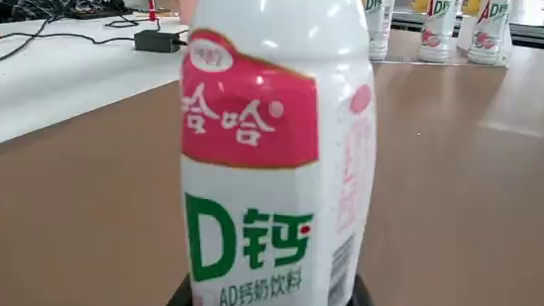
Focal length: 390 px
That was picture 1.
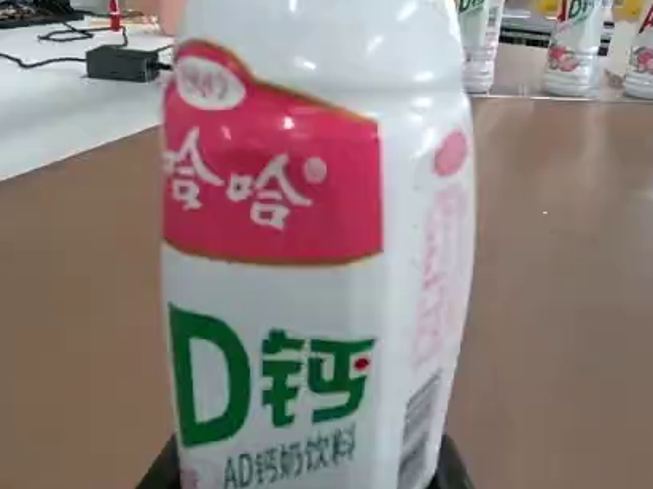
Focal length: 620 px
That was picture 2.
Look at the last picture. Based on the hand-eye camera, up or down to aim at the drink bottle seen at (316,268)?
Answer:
up
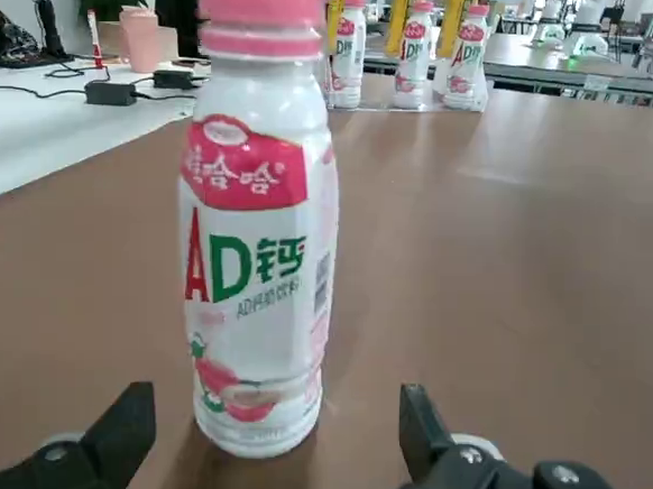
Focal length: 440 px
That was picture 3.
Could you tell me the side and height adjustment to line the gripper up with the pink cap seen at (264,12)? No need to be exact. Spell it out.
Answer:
zero centimetres to the left, twelve centimetres up
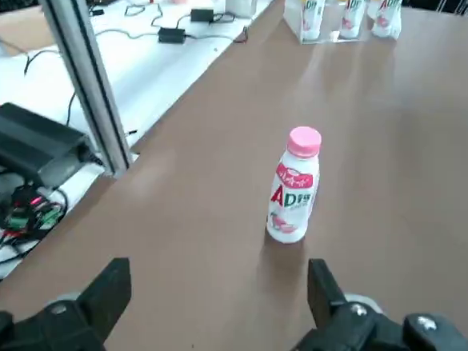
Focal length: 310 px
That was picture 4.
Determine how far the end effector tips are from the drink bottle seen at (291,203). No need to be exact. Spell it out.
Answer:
twenty-eight centimetres
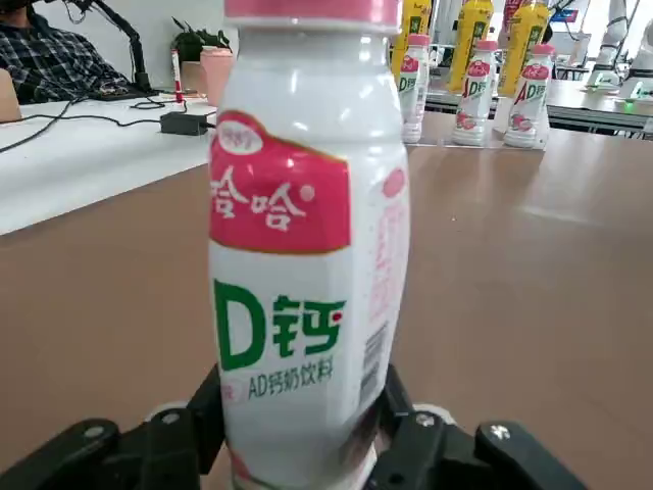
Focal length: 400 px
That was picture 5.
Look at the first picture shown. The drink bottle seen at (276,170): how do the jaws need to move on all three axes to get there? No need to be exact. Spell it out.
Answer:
one centimetre to the right, six centimetres up, seven centimetres back
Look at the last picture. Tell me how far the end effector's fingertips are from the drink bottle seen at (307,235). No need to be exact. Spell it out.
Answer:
nine centimetres
